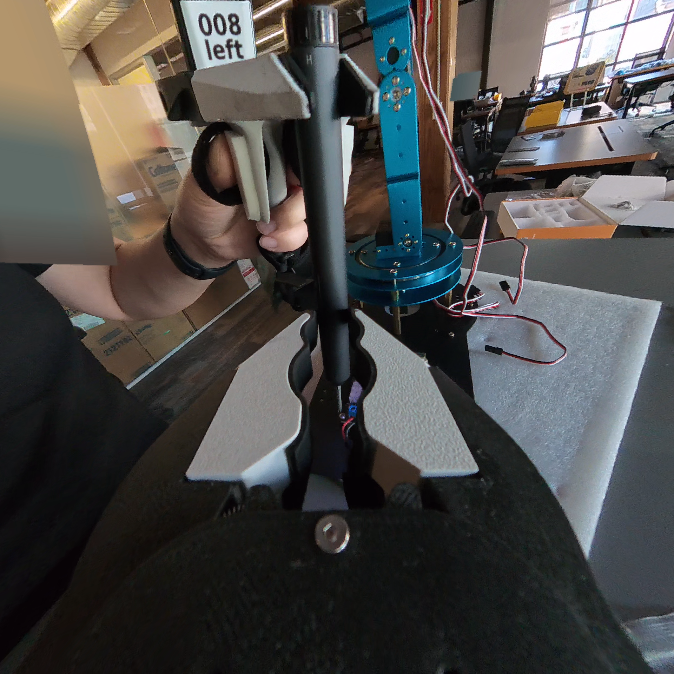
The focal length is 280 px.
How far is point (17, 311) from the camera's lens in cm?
22.4

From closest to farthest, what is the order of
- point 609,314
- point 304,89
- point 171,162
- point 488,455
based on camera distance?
point 488,455, point 304,89, point 609,314, point 171,162

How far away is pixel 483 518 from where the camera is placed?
0.056 metres

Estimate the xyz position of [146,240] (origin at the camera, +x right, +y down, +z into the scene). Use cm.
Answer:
(-20.7, -10.4, 30.8)

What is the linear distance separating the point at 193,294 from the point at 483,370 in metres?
0.332

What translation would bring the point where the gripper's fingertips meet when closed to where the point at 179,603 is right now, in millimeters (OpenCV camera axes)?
(-22, 53, -111)

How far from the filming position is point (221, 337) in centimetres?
240.0

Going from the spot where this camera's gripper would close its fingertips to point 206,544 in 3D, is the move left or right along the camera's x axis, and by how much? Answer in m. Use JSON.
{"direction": "left", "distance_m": 0.021}

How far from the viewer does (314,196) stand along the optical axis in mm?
108

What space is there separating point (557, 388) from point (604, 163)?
2327 millimetres

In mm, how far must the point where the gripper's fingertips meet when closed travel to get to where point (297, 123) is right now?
83

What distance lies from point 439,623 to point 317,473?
0.169 m

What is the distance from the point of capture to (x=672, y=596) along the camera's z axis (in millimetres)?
129

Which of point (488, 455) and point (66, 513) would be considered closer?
point (488, 455)

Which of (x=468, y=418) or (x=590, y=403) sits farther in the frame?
(x=590, y=403)

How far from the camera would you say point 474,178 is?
237.4cm

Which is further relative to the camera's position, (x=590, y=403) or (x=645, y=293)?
(x=645, y=293)

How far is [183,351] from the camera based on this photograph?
234.0 cm

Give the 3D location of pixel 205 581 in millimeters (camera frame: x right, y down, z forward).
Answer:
(-21, 38, 45)

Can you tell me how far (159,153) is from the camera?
2068 mm

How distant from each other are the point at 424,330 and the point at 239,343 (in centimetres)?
216.2

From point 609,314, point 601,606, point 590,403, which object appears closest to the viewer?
point 601,606

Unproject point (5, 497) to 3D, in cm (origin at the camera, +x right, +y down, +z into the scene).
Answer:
(-21.3, 10.3, 18.2)

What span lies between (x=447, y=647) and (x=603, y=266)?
0.434 m

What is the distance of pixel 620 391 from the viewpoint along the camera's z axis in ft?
0.671

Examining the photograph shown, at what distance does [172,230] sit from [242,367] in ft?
0.652

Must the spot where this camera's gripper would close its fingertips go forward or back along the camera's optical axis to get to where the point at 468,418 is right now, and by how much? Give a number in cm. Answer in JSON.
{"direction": "back", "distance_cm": 7.6}
